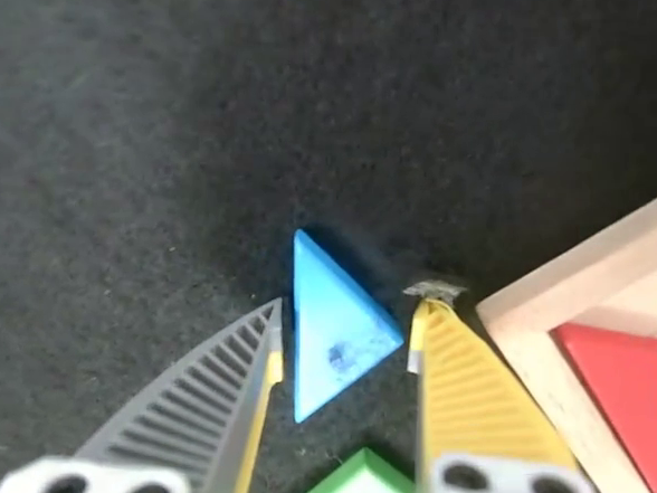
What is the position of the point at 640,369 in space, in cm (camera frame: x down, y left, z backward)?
(2.6, -6.7, -11.2)

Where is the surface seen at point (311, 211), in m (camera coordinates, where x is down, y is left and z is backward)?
(-0.008, 0.004, -0.113)

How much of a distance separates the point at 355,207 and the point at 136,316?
2.35 inches

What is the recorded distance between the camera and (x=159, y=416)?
0.089 metres

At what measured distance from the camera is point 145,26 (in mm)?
98

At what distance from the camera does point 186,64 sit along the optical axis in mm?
100

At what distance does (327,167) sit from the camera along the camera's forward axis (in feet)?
0.357

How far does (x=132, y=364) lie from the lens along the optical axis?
129 mm

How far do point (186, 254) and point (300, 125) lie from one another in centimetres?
4.0

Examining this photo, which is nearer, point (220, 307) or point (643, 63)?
point (643, 63)

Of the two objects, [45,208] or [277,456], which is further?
[277,456]

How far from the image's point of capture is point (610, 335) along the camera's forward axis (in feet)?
0.368

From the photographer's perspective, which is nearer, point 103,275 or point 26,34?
point 26,34

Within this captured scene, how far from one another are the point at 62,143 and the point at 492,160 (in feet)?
0.299

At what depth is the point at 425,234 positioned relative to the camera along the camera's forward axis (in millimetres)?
115

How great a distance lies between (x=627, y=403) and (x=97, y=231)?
124 mm

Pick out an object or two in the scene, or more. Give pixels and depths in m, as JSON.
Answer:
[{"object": "black cloth", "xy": [135, 142], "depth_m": 0.107}, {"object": "light blue triangle", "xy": [331, 332], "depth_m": 0.114}]

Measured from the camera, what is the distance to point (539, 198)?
0.111 metres
